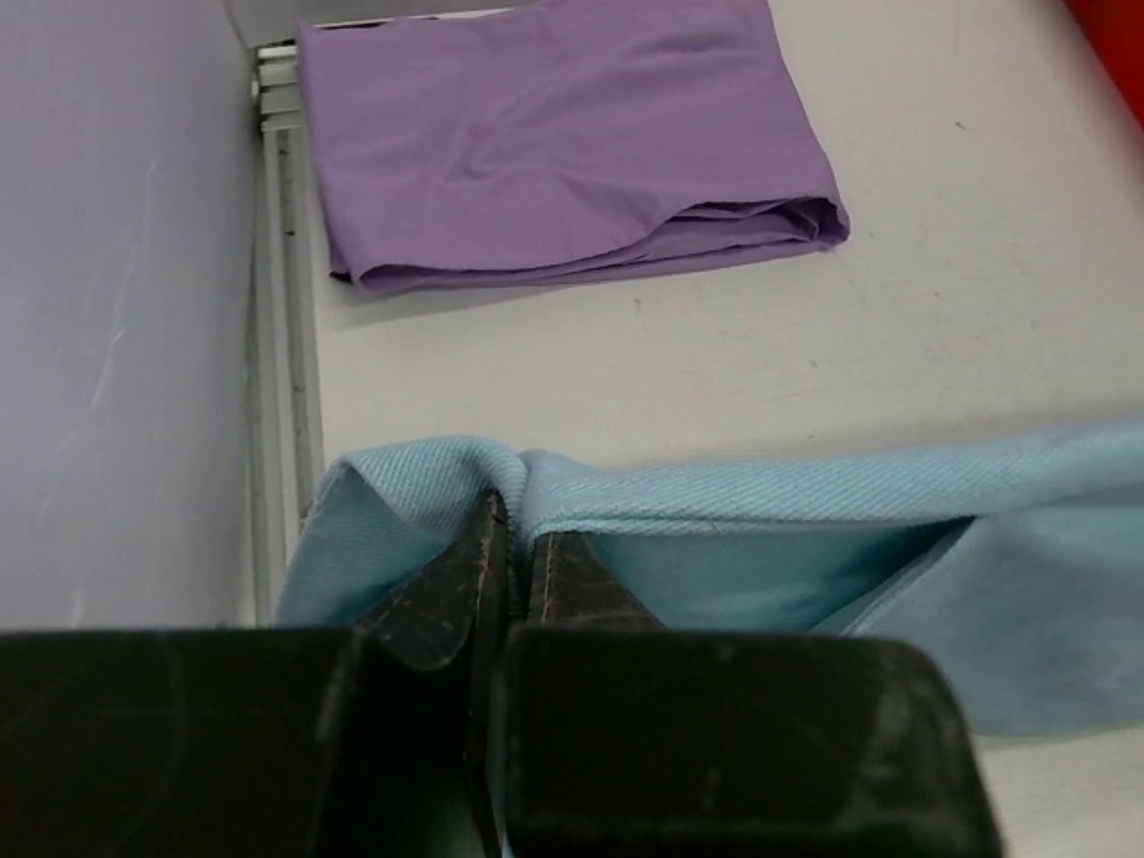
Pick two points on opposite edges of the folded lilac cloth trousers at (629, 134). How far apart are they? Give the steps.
Real size ~ 36.0 cm
Edges: (314, 168), (807, 116)
Size in pixels = sqrt((807 - 314)**2 + (168 - 116)**2) = 496 px
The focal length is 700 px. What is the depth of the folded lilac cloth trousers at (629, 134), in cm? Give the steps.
Distance = focal length * real size / size in pixels = 700 * 36.0 / 496 = 50.8 cm
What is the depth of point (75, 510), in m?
0.259
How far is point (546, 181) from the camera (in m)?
0.483
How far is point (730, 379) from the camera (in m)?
0.461
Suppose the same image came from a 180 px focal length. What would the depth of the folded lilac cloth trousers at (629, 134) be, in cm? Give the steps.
Distance = focal length * real size / size in pixels = 180 * 36.0 / 496 = 13.1 cm
